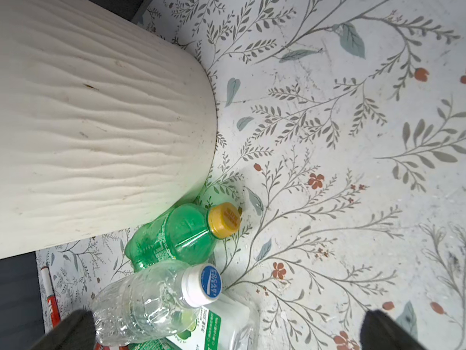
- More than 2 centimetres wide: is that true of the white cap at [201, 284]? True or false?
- True.
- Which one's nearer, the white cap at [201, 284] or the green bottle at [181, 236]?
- The white cap, by the look of it.
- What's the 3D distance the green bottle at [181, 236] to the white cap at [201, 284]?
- Close to 7 centimetres.
